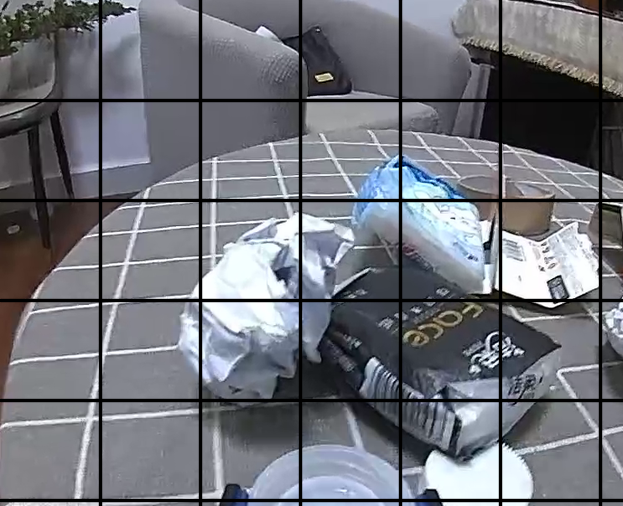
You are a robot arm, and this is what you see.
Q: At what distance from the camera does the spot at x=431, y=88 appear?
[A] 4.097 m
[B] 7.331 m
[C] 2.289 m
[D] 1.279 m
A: [D] 1.279 m
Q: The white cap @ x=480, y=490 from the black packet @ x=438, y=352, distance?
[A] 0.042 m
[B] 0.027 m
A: [A] 0.042 m
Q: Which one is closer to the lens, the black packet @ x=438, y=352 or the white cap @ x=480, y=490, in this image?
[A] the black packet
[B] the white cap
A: [B] the white cap
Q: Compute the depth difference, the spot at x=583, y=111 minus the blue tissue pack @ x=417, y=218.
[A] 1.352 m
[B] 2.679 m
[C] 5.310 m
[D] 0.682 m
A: [A] 1.352 m
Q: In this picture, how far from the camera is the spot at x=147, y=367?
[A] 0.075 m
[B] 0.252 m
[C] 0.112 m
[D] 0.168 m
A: [D] 0.168 m
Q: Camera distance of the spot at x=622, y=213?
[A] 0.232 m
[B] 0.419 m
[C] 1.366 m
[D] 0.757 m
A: [A] 0.232 m
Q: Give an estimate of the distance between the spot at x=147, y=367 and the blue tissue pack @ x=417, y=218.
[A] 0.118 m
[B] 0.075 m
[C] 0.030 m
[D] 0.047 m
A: [A] 0.118 m
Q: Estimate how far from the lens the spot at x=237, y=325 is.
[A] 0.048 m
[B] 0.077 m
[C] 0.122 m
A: [C] 0.122 m
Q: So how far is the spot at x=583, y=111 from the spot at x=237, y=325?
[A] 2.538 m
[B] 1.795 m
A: [B] 1.795 m
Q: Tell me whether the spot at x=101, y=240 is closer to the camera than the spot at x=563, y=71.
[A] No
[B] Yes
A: [B] Yes
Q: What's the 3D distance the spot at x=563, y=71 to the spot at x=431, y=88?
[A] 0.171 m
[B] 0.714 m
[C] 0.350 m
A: [C] 0.350 m
